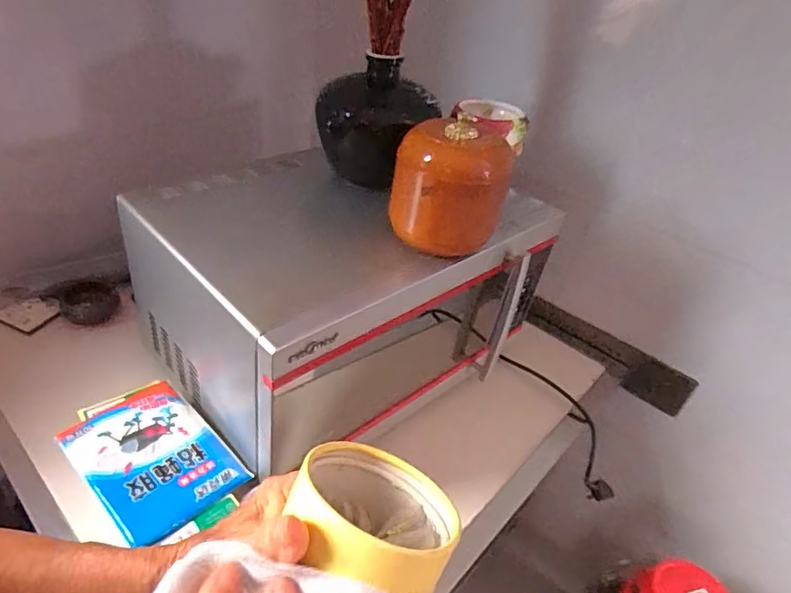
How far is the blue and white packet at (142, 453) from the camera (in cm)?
62.3
